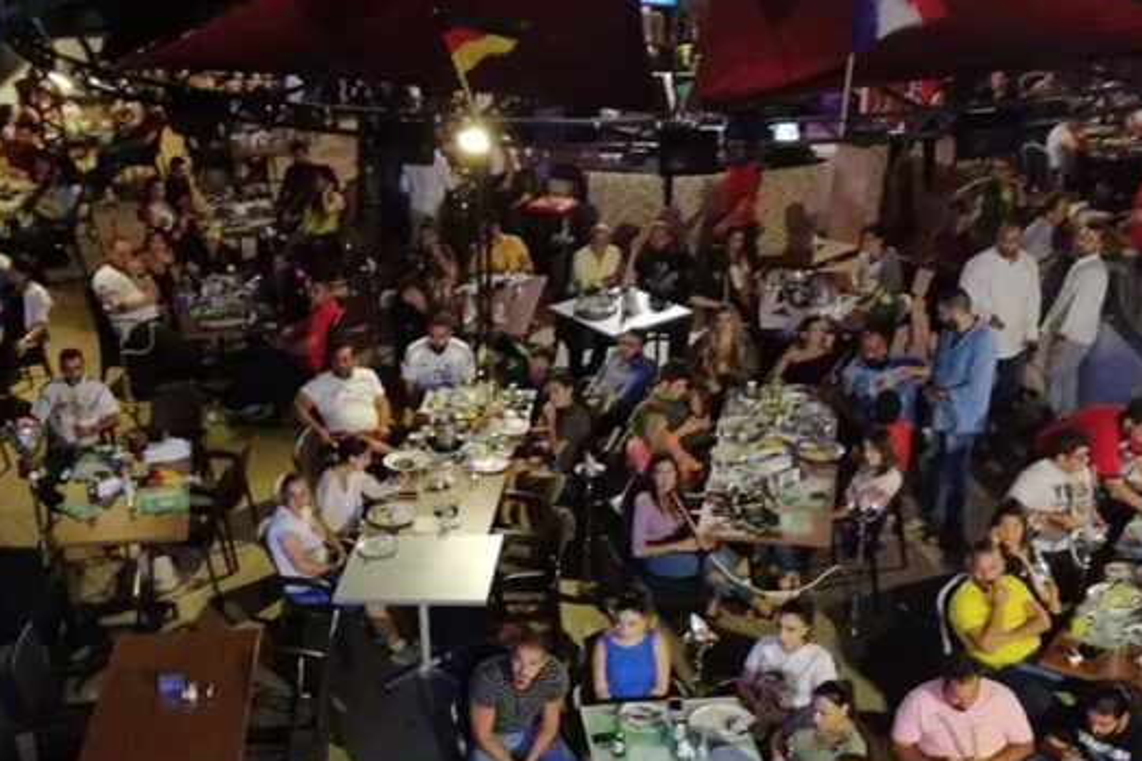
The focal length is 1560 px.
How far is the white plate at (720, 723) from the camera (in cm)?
724.6
